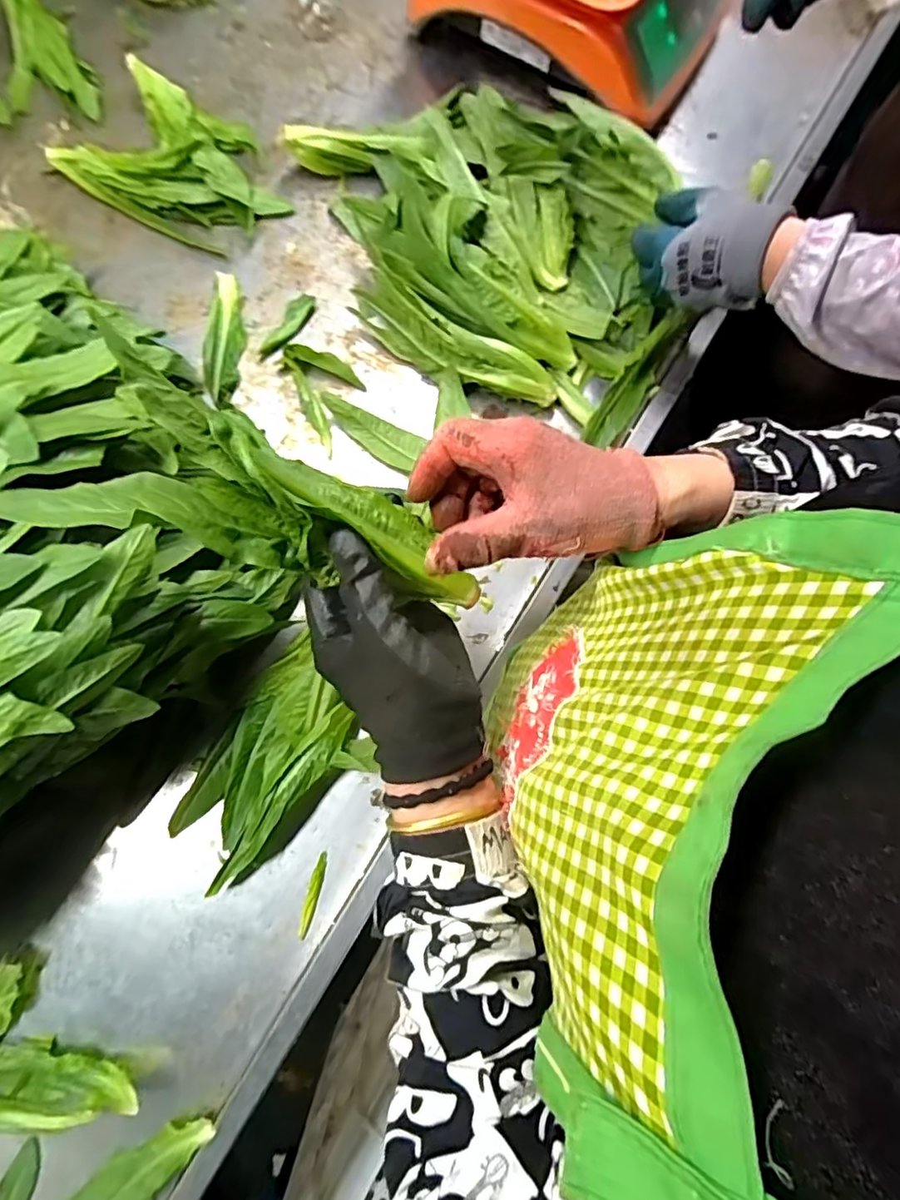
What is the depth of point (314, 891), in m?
0.45
